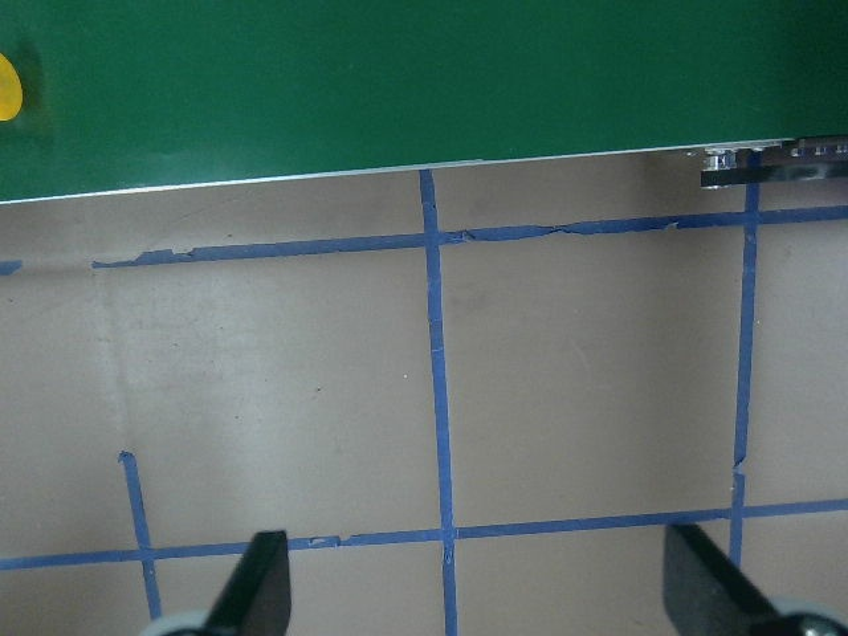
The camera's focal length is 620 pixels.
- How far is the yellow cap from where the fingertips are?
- 0.372 m
